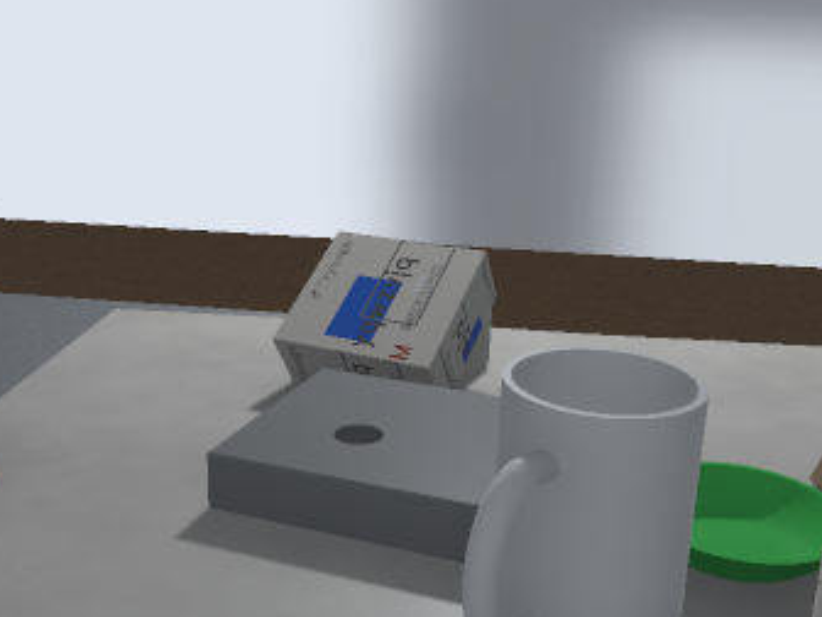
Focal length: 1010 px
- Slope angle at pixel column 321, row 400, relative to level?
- 0°.
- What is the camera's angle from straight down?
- 73°.
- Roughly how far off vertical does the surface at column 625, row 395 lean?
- 0°.
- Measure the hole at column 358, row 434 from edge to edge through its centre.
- 2.3 centimeters.
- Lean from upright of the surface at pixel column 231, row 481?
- 0°.
